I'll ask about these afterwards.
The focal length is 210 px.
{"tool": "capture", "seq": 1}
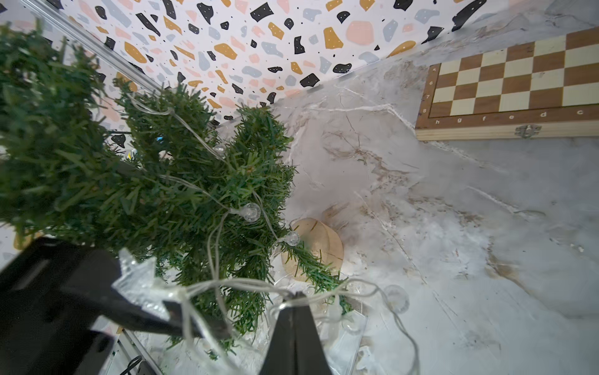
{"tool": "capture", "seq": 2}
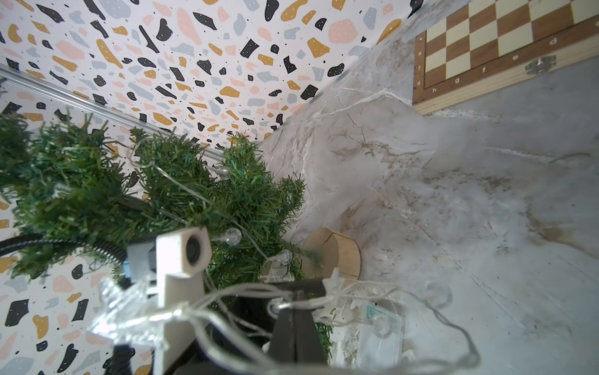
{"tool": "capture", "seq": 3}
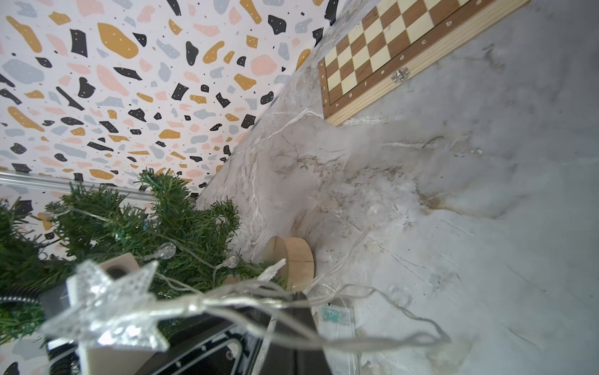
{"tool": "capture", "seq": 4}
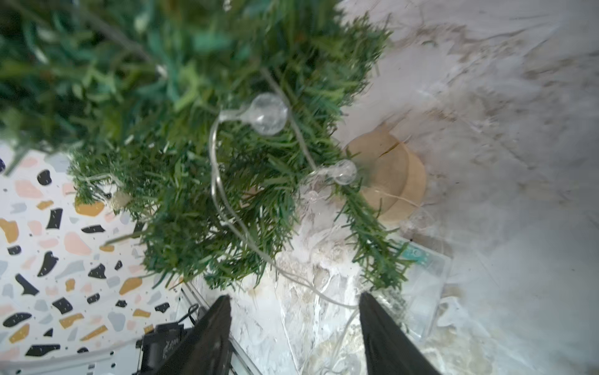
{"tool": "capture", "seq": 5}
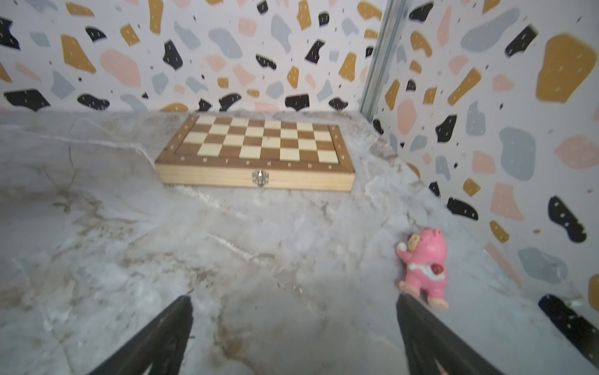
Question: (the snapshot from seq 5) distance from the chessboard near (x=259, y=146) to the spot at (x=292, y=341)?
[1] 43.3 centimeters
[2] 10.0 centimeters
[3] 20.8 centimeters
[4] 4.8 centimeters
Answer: [3] 20.8 centimeters

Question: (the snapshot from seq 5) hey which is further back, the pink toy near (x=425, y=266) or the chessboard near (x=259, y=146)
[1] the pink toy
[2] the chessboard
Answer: [2] the chessboard

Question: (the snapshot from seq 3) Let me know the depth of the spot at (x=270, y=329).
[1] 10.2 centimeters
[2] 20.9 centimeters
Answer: [1] 10.2 centimeters

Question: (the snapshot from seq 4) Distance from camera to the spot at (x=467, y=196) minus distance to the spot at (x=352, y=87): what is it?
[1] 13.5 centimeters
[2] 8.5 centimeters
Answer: [2] 8.5 centimeters

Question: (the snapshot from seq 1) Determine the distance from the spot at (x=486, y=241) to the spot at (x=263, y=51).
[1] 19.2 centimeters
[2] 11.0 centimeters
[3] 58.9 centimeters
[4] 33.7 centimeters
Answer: [3] 58.9 centimeters

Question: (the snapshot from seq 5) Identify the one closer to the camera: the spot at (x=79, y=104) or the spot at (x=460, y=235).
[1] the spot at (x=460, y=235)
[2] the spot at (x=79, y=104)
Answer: [1] the spot at (x=460, y=235)

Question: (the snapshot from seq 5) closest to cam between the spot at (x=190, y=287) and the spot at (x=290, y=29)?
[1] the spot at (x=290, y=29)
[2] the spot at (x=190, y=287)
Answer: [2] the spot at (x=190, y=287)

